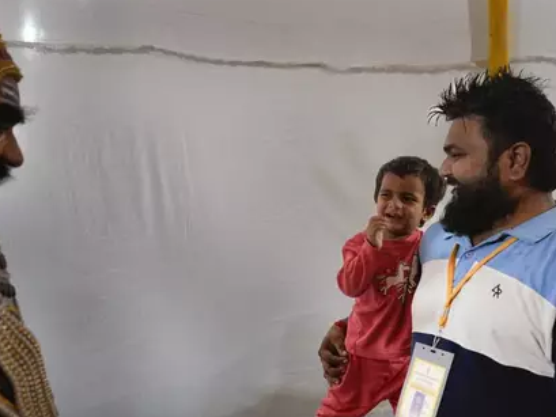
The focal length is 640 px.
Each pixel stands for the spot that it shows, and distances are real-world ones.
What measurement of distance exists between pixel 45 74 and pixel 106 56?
6.9 inches

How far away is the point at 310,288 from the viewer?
2095mm

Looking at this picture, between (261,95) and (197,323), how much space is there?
0.73 meters

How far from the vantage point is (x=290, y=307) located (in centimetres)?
207

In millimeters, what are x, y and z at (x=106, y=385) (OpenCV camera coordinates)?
(-489, 504, 1824)

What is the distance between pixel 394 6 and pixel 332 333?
3.64 ft

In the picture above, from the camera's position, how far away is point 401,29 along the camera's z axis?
6.91 ft

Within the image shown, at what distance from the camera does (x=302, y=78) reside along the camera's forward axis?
2.04 metres

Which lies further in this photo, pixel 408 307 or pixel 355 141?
pixel 355 141

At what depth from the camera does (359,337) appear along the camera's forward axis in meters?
1.65

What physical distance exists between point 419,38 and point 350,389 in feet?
3.82

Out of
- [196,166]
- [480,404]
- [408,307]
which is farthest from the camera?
[196,166]

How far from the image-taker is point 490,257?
107 cm

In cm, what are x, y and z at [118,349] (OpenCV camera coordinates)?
(-46, 41, 184)

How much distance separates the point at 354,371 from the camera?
166cm

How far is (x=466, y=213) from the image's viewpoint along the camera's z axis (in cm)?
112

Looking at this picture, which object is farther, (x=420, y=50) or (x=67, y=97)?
(x=420, y=50)

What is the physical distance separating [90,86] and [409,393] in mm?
1211

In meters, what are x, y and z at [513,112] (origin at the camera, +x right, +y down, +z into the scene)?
(0.40, -0.16, 1.09)

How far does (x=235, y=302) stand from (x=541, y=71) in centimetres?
131

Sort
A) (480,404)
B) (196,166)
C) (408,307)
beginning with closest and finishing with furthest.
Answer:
(480,404) → (408,307) → (196,166)

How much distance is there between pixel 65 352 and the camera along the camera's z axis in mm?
1783
